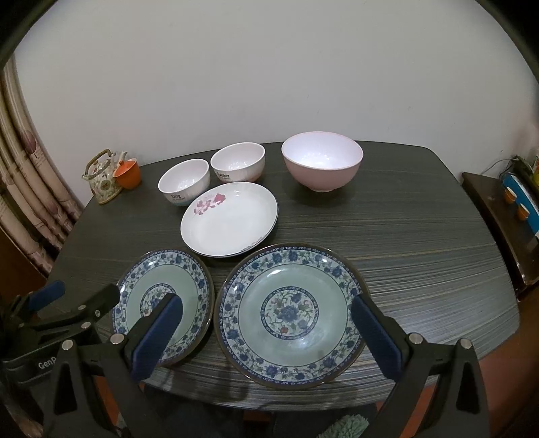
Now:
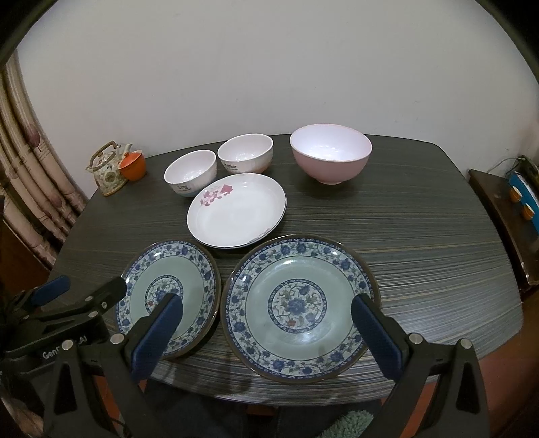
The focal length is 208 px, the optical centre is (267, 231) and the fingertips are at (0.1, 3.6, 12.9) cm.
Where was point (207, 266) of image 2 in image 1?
[201, 275]
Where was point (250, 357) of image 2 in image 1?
[243, 364]
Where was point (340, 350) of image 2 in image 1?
[332, 356]
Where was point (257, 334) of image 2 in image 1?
[250, 341]
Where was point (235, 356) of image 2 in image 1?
[230, 363]
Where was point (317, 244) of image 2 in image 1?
[309, 252]
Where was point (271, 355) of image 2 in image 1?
[264, 361]
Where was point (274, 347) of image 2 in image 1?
[267, 353]
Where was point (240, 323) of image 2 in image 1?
[233, 331]
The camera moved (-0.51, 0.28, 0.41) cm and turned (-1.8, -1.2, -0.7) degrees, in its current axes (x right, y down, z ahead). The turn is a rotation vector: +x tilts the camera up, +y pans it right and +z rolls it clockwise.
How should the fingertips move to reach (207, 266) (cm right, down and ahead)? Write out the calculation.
Match in image 1: (201, 275)
Lens distortion: small
Without the rotation = (201, 275) rotated by (1.8, 1.2, 0.7) degrees = (206, 267)
Parallax in x = 206 - 207 = -1 px, too small to triangulate
Estimated depth ≈ 28.2 cm
Right of the camera ≈ -8.5 cm
Down from the camera ≈ 5.0 cm
From the fingertips = (right, down, depth) - fingertips = (-8.5, 5.0, 28.2) - (0.1, 3.6, 12.9) = (-8.6, 1.4, 15.3) cm
Is that point where the fingertips would close? no
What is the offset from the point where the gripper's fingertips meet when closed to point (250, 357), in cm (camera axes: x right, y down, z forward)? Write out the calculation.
Match in image 1: (243, 364)
Lens distortion: too large to triangulate
Estimated depth ≈ 19.9 cm
Right of the camera ≈ -1.9 cm
Down from the camera ≈ 14.0 cm
From the fingertips = (right, down, depth) - fingertips = (-1.9, 14.0, 19.9) - (0.1, 3.6, 12.9) = (-2.0, 10.4, 7.0) cm
Is that point where the fingertips would close? no
